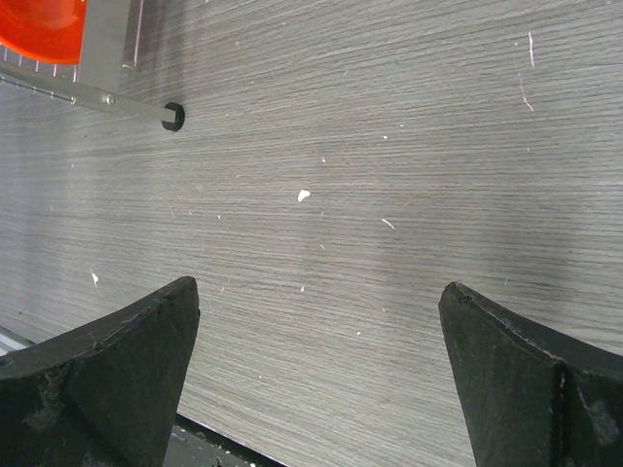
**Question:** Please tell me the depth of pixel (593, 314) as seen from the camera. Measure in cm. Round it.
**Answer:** Roughly 19 centimetres from the viewpoint.

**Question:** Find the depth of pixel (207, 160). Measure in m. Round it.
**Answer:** 0.34 metres or so.

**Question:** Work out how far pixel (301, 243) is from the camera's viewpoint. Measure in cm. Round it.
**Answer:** Maybe 28 centimetres.

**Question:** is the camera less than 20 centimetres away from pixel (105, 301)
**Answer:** no

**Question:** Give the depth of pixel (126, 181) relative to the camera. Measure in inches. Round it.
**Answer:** It's about 16 inches away.

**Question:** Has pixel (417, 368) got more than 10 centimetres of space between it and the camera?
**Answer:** yes

